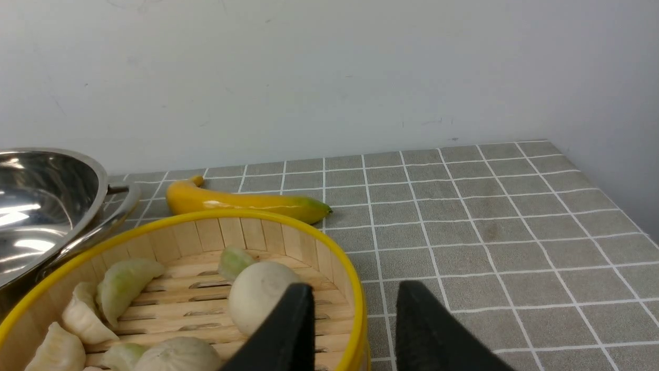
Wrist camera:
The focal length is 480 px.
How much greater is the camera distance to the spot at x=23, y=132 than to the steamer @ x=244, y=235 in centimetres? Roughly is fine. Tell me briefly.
That's about 18 cm.
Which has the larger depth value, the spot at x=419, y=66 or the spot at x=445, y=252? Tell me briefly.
The spot at x=419, y=66, by depth.
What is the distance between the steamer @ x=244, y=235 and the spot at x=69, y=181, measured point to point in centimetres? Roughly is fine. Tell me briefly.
Close to 19 cm.
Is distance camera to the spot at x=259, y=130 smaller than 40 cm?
No
